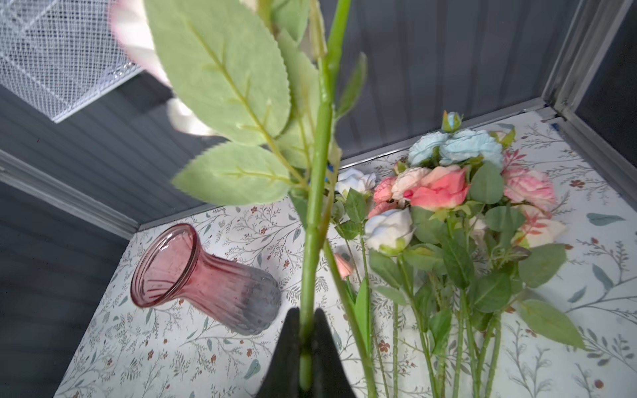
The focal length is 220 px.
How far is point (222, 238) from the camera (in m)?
0.57
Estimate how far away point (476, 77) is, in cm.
40.8
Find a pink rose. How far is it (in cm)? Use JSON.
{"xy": [441, 192], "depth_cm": 28.8}
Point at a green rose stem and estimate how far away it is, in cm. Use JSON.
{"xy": [401, 264], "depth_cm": 31.4}
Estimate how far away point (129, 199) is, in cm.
70.1
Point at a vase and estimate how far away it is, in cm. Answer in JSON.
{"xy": [233, 291], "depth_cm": 32.3}
